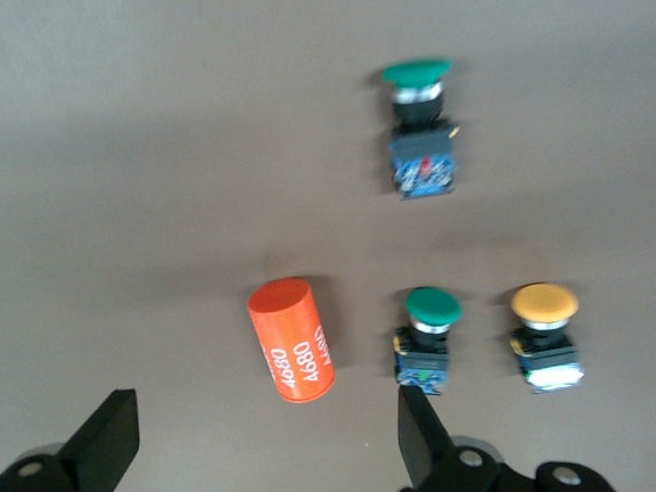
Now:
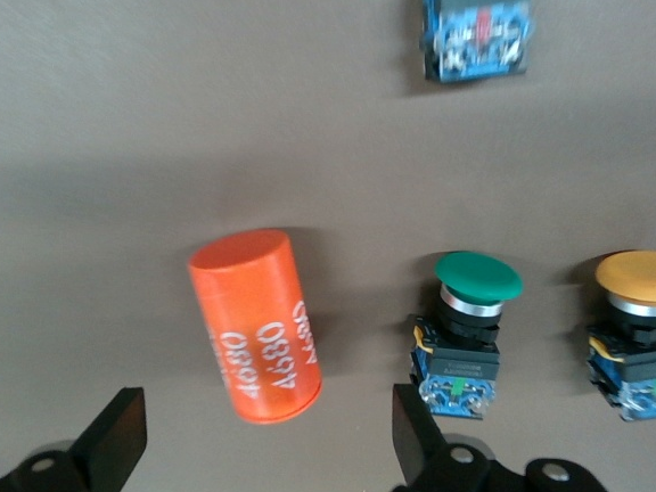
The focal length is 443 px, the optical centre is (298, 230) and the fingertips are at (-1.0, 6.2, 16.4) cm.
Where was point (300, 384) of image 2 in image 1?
[320, 377]
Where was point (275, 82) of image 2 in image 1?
[296, 187]
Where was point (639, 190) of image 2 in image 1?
[540, 247]
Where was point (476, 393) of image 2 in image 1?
[435, 379]
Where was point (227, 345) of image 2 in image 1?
[274, 356]
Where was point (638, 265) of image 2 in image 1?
[538, 297]
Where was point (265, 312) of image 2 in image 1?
[298, 337]
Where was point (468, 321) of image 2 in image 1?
[426, 336]
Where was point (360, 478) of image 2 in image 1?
[363, 433]
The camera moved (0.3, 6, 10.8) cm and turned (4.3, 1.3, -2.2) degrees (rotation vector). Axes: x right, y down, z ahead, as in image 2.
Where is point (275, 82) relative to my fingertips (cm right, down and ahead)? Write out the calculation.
Match in image 1: (296, 187)
Lens distortion: small
Corrected for the turn = (296, 187) rotated by (-4.3, -1.3, 2.2) degrees = (287, 220)
Shift in y = 220 - 82 = 138 px
Pixels from centre = 220 - 230 = -10 px
Depth = (focal length * move down - pixels from centre * move ahead) / shift = (443 * 6 - (-10) * 10.8) / 138 = (2658 - (-108)) / 138 = 2766 / 138 = 20.0 cm
Right of the camera = (x - centre x) * depth / focal length = (275 - 298) * 20.0 / 443 = -1.0 cm
Down from the camera = (y - centre y) * depth / focal length = (82 - 230) * 20.0 / 443 = -6.7 cm
From the fingertips = (right, down, depth) - fingertips = (-1.0, -6.7, 20.0) - (-1.0, 6.2, 16.4) = (0.0, -12.9, 3.6) cm
Between the fingers? no
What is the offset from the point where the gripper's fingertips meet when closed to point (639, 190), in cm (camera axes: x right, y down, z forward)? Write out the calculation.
Match in image 1: (540, 247)
Lens distortion: small
Corrected for the turn = (540, 247) rotated by (-4.3, -1.3, 2.2) degrees = (527, 289)
Shift in x = 527 - 639 = -112 px
Pixels from centre = 527 - 298 = 229 px
Depth = (focal length * move right - pixels from centre * move ahead) / shift = (443 * 0.3 - 229 * 10.8) / (-112) = (132.9 - 2473.2) / (-112) = -2340.3 / (-112) = 20.9 cm
Right of the camera ≈ 16.3 cm
Down from the camera ≈ -1.9 cm
From the fingertips = (right, down, depth) - fingertips = (16.3, -1.9, 20.9) - (-1.0, 6.2, 16.4) = (17.3, -8.1, 4.5) cm
Between the fingers? no
